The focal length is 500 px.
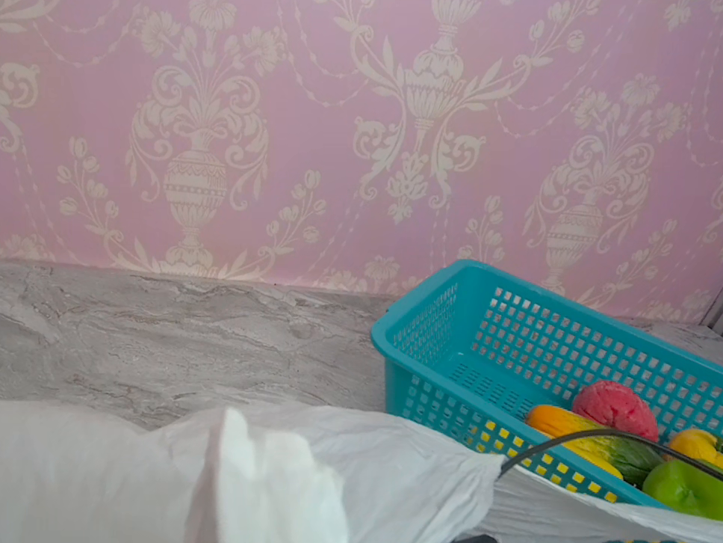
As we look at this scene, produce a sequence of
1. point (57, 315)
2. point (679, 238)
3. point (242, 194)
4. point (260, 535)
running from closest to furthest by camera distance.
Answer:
point (260, 535), point (57, 315), point (242, 194), point (679, 238)

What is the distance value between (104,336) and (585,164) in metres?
0.67

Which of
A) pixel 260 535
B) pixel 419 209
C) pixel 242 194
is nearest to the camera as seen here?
pixel 260 535

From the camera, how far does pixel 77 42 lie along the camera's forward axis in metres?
0.52

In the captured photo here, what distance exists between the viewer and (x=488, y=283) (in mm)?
631

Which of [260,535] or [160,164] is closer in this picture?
[260,535]

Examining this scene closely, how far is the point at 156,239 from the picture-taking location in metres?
0.64

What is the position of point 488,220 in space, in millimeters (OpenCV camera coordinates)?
(173, -68, 767)

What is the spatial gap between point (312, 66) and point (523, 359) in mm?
404

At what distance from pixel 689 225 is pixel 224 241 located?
2.305ft

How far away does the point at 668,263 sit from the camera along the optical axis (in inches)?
35.23

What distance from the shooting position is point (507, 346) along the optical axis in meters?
0.63

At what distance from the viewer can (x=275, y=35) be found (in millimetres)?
576

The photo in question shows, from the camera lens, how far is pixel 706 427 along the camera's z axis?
561mm

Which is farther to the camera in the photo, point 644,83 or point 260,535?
point 644,83

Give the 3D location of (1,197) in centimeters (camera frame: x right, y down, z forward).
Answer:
(-45.2, -8.8, 56.2)

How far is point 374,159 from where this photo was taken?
0.68 meters

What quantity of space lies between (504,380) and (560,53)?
1.257 ft

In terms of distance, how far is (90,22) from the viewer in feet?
1.68

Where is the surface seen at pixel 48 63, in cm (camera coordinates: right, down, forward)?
(-35.4, -22.1, 51.7)

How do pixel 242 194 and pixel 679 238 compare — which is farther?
pixel 679 238

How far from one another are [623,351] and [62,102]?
672mm

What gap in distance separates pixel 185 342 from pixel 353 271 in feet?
0.95
